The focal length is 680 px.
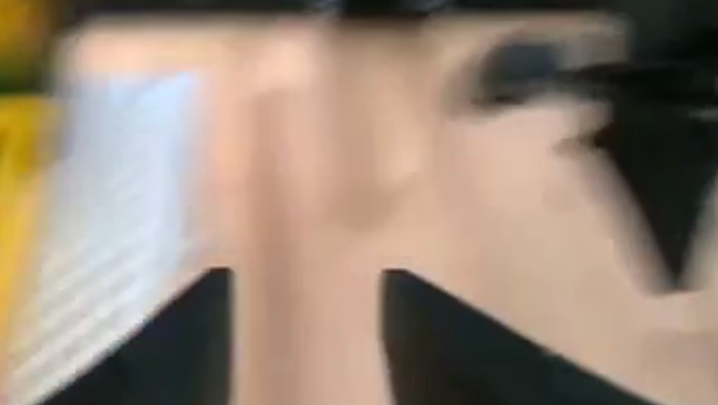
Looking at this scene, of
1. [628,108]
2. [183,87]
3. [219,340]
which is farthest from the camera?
[183,87]

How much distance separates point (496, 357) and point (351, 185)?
1.394ft

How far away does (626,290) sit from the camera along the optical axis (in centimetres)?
46.1

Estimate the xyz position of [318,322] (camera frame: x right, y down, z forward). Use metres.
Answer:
(-0.026, 0.073, 0.419)

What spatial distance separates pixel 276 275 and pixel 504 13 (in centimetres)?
37.9

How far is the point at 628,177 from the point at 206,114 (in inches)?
12.96

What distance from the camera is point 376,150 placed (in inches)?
20.77

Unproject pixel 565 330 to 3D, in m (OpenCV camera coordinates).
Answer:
(0.122, 0.077, 0.435)

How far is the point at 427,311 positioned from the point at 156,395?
0.125ft

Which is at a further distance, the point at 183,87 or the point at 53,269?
the point at 183,87

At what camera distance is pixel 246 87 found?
0.57 m

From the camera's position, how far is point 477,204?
0.50 m

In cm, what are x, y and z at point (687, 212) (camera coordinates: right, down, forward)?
(14.0, 0.4, 31.9)

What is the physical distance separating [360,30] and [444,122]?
0.467ft

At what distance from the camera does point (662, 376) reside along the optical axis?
0.42m

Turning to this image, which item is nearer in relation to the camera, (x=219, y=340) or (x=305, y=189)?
(x=219, y=340)

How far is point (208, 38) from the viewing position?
24.04 inches

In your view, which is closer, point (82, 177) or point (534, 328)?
point (82, 177)

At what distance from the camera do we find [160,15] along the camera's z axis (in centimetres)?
63.2

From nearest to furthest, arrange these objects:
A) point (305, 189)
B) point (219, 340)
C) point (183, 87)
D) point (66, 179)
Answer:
1. point (219, 340)
2. point (66, 179)
3. point (183, 87)
4. point (305, 189)

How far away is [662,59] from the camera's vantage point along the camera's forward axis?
0.30m

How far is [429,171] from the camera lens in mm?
518

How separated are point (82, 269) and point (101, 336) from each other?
0.03 m
